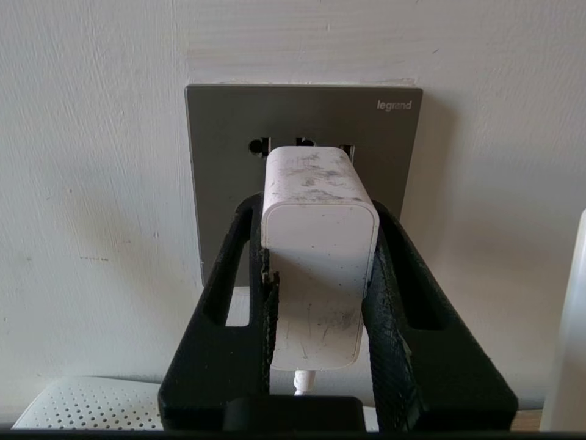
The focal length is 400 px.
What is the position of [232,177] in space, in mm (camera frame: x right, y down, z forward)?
(-25, -17, 165)

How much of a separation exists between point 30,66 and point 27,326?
0.130 metres

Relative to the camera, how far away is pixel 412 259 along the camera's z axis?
10.0cm

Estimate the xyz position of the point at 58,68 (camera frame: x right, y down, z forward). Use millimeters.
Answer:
(-91, -59, 151)

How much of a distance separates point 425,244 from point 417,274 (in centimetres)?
10.2

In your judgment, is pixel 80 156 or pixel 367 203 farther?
pixel 80 156

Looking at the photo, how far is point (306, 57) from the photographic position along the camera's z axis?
154 mm

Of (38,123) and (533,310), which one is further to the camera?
(533,310)

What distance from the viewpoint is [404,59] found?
15.7 centimetres

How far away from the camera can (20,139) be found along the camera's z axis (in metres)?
0.160

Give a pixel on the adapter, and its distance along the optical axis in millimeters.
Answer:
[318, 244], 103 millimeters

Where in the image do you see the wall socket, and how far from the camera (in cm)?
[228, 153], 16.1 cm

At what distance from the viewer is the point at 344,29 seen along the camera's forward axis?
151 millimetres

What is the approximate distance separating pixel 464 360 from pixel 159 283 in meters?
0.154

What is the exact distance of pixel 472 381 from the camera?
2.70 inches

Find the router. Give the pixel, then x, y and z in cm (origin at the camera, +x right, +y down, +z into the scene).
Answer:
(89, 403), at (-10.4, 9.4, 19.8)

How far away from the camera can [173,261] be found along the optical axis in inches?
7.41

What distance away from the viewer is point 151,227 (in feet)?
0.590

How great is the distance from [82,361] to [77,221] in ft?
0.280
